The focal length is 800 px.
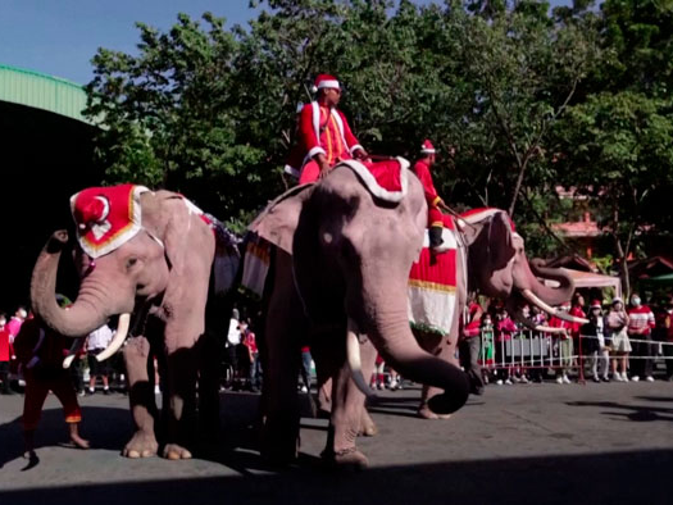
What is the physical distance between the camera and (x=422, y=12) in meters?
23.0

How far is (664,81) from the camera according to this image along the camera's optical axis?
23.6 meters

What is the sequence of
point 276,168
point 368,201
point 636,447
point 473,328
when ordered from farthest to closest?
point 276,168
point 473,328
point 636,447
point 368,201

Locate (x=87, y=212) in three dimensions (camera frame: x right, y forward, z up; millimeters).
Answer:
(-2155, 6924, 350)

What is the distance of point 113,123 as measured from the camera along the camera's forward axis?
845 inches

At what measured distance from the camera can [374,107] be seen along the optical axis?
19.0 meters

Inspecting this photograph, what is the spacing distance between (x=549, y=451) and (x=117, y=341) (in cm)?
423

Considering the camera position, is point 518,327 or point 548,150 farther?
point 548,150

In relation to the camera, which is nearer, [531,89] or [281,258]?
[281,258]

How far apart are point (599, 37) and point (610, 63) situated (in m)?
1.75

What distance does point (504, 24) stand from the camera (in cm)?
2016

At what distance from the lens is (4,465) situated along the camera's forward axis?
7.40m

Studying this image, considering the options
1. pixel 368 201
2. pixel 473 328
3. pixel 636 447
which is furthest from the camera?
pixel 473 328

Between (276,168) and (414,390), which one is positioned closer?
(414,390)

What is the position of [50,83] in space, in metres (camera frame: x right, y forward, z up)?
(-8.67, 24.21, 5.11)

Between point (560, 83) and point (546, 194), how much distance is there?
405 centimetres

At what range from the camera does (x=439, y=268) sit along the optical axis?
9.80 metres

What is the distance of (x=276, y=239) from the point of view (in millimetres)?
6553

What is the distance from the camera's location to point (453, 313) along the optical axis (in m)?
9.98

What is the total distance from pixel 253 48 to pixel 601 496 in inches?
586

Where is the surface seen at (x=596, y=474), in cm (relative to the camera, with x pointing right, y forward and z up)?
(216, 674, -185)

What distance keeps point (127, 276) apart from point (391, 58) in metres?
14.2

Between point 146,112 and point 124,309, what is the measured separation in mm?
15043
